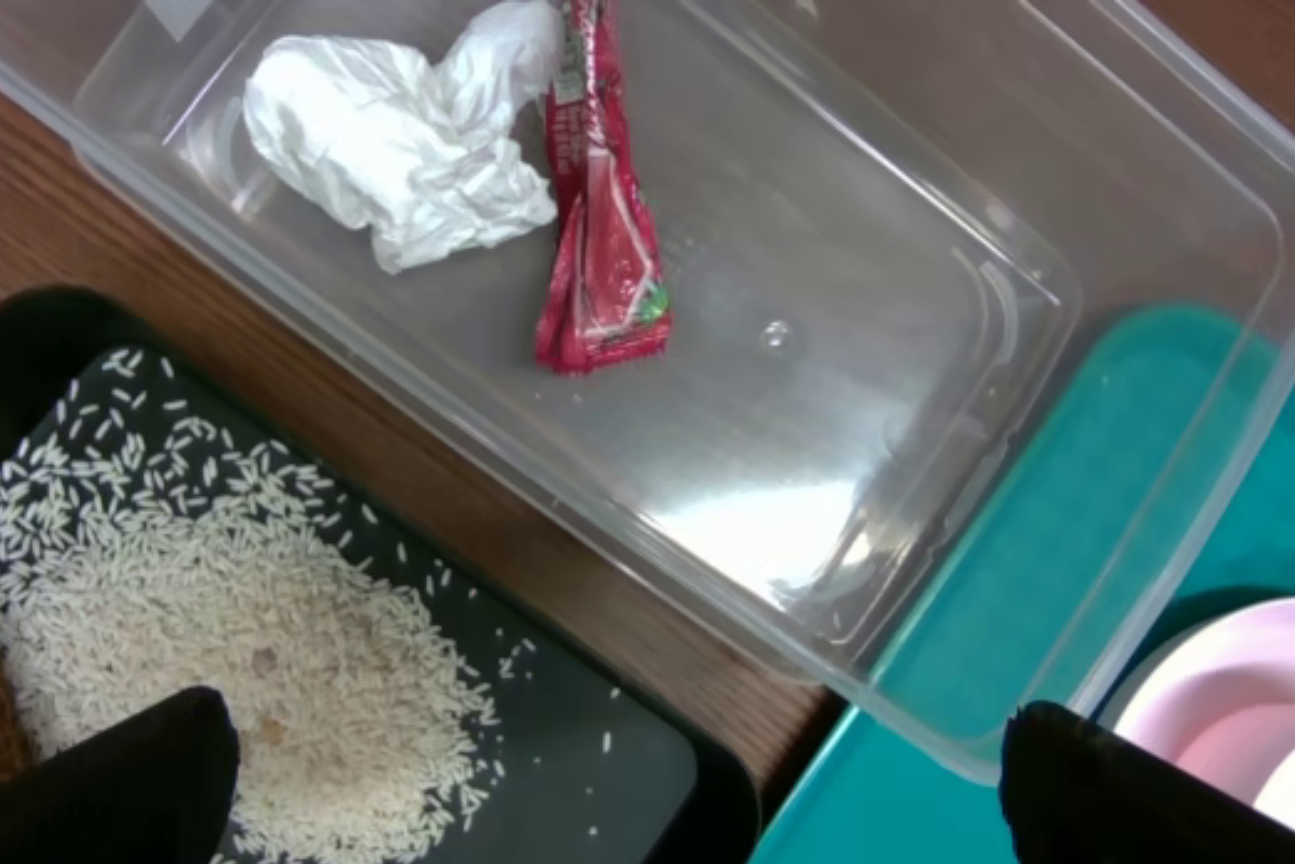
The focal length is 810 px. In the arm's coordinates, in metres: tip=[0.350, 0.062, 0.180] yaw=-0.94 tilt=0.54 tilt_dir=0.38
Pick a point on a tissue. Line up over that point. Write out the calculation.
Tissue: at (375, 125)
Going straight down, the gripper lands at: (538, 584)
Offset right in the picture ≈ -0.050 m
Offset up in the picture ≈ 0.130 m
Picture right, in the arm's axes = (cos(yaw), sin(yaw)) = (cos(-0.94), sin(-0.94)) = (0.590, -0.808)
Picture up, in the arm's axes = (-sin(yaw), cos(yaw)) = (0.808, 0.590)
Move = offset right × picture right + offset up × picture up = -0.050 × (0.590, -0.808) + 0.130 × (0.808, 0.590) = (0.076, 0.117) m
Target = tip + move = (0.350, 0.062) + (0.076, 0.117) = (0.426, 0.179) m
Distance to move = √(0.076² + 0.117²) = 0.140 m
Lined up before the move (within 0.02 m)? 0.140 ≥ 0.02, so no
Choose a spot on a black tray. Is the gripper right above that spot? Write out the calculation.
Black tray: at (666, 808)
Going straight down, the gripper lands at: (538, 584)
Offset right in the picture ≈ 0.046 m
Offset up in the picture ≈ -0.077 m
Picture right, in the arm's axes = (cos(yaw), sin(yaw)) = (cos(-0.94), sin(-0.94)) = (0.590, -0.808)
Picture up, in the arm's axes = (-sin(yaw), cos(yaw)) = (0.808, 0.590)
Move = offset right × picture right + offset up × picture up = 0.046 × (0.590, -0.808) + (-0.077) × (0.808, 0.590) = (-0.035, -0.083) m
Target = tip + move = (0.350, 0.062) + (-0.035, -0.083) = (0.315, -0.021) m
Distance to move = √((-0.035)² + (-0.083)²) = 0.090 m
Lined up (within 0.02 m)? 0.090 ≥ 0.02, so no
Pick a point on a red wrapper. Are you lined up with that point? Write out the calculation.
Red wrapper: at (606, 311)
Going straight down, the gripper lands at: (538, 584)
Offset right in the picture ≈ 0.018 m
Offset up in the picture ≈ 0.088 m
Picture right, in the arm's axes = (cos(yaw), sin(yaw)) = (cos(-0.94), sin(-0.94)) = (0.590, -0.808)
Picture up, in the arm's axes = (-sin(yaw), cos(yaw)) = (0.808, 0.590)
Move = offset right × picture right + offset up × picture up = 0.018 × (0.590, -0.808) + 0.088 × (0.808, 0.590) = (0.082, 0.037) m
Target = tip + move = (0.350, 0.062) + (0.082, 0.037) = (0.432, 0.099) m
Distance to move = √(0.082² + 0.037²) = 0.090 m
Lined up (within 0.02 m)? 0.090 ≥ 0.02, so no
